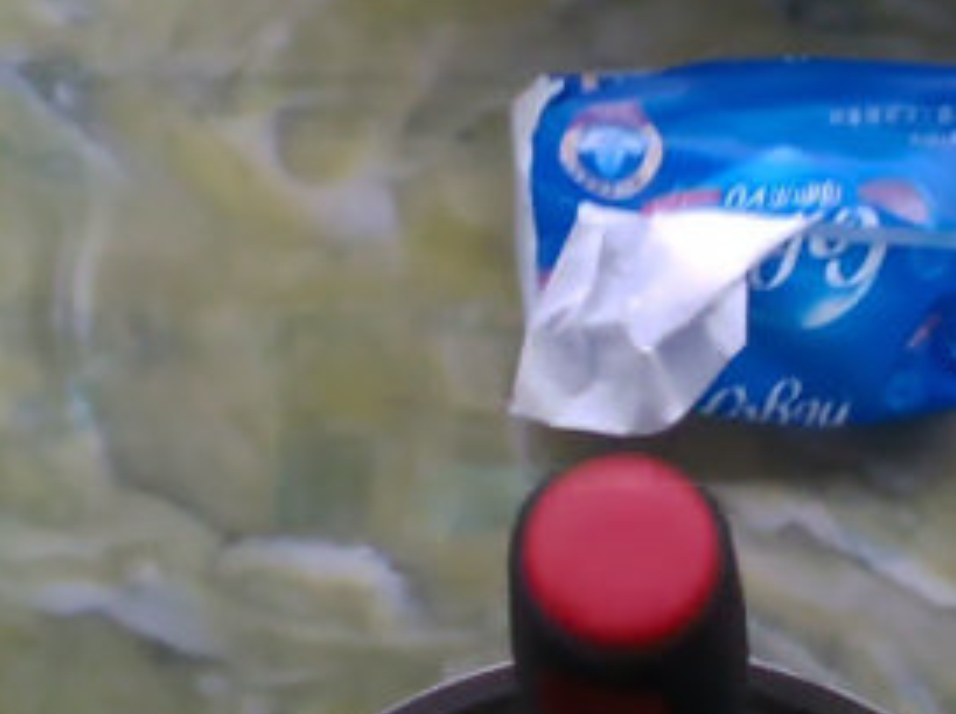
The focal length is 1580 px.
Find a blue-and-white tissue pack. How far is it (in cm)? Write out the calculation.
Location: (768, 197)
Edges: (754, 59), (767, 420)
Size in the image = √((767 − 754)² + (420 − 59)²) = 361 px
Real size ≈ 10.8 cm
Depth = focal length × real size / size in the image = 1580 × 10.8 / 361 = 47.3 cm
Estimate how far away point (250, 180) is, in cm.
49.4
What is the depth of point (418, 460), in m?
0.491
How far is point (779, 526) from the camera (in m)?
0.491
